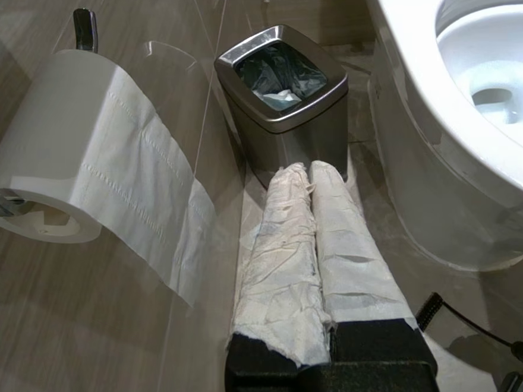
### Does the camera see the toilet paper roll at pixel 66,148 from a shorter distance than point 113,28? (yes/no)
Yes

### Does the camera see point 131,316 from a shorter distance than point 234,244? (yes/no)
Yes

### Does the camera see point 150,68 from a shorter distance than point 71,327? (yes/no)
No

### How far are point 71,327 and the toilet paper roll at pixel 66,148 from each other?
18.9 cm

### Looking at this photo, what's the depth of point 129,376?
41.0 cm

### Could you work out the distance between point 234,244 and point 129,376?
43.4 cm

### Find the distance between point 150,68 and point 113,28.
8.2 cm

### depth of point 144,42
47.1 cm

